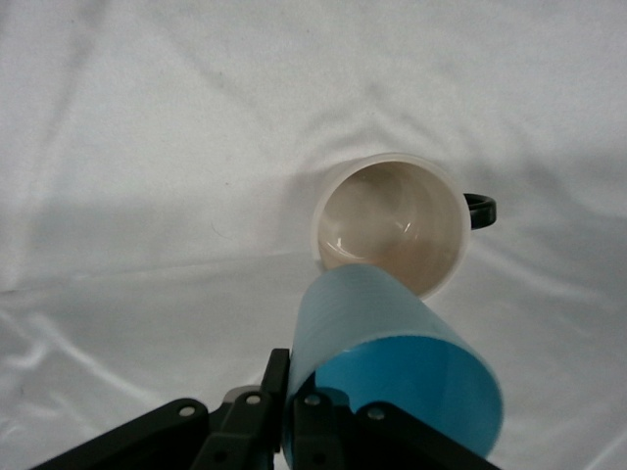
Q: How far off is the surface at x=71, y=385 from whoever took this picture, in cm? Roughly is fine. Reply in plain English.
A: The depth of the surface at x=71, y=385 is 32 cm.
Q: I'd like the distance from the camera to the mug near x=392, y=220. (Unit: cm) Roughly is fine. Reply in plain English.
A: The distance from the camera to the mug near x=392, y=220 is 30 cm.
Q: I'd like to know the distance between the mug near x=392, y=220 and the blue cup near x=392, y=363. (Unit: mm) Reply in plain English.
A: The direct distance between the mug near x=392, y=220 and the blue cup near x=392, y=363 works out to 130 mm.
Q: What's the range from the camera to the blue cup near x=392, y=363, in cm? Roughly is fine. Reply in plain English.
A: Looking through the camera, the blue cup near x=392, y=363 is about 20 cm away.
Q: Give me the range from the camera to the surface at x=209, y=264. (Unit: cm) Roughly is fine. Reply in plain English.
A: In this image, the depth of the surface at x=209, y=264 is roughly 30 cm.
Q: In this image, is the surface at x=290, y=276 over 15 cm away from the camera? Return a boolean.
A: true
